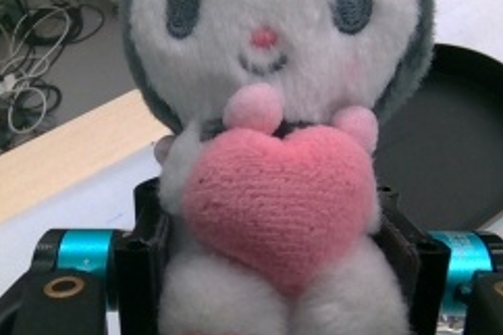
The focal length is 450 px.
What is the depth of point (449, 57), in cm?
36.9
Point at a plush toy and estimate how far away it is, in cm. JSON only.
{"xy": [277, 28], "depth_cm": 6.1}
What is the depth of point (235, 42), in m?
0.062
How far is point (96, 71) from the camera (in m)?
1.381
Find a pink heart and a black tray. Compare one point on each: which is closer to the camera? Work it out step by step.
Pink heart: at (281, 196), depth ~ 5.4 cm
Black tray: at (470, 140), depth ~ 34.7 cm
Comparison: 5.4 < 34.7
Answer: pink heart
